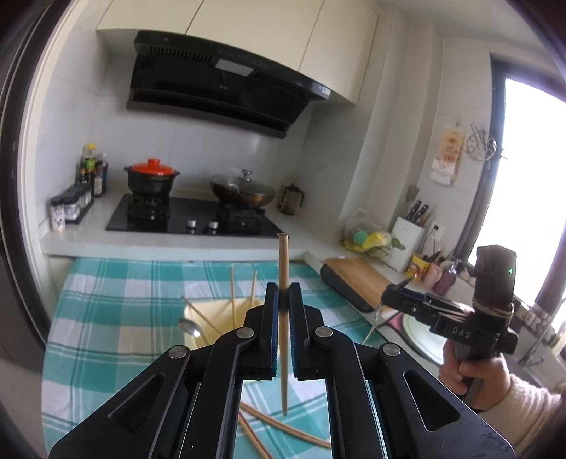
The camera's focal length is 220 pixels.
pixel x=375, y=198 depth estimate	1085 mm
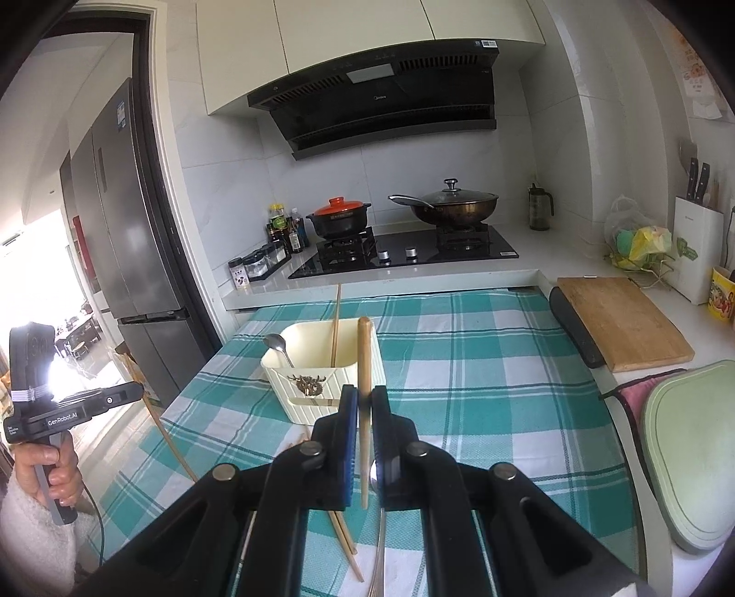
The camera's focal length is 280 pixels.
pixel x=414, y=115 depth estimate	889 mm
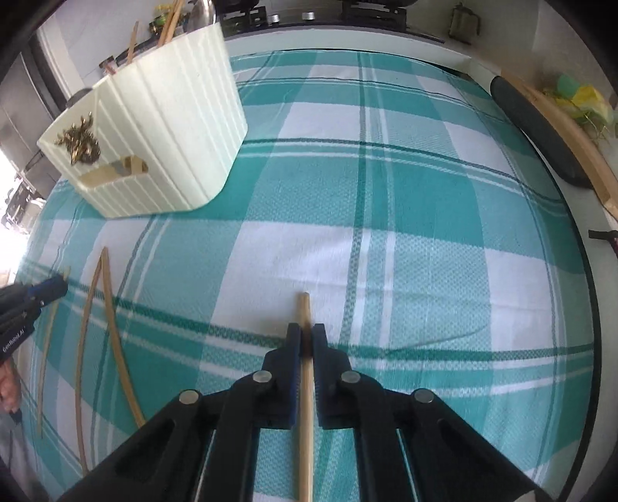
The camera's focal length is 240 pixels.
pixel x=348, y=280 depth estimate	138 mm
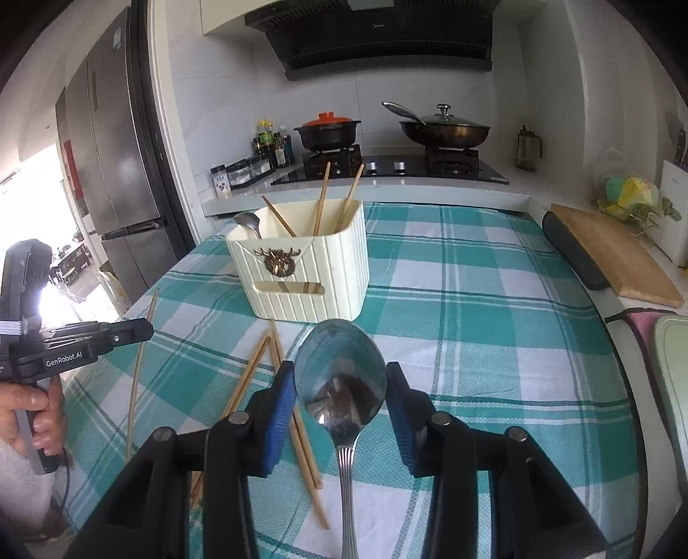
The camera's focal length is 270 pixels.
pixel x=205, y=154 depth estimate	781 mm
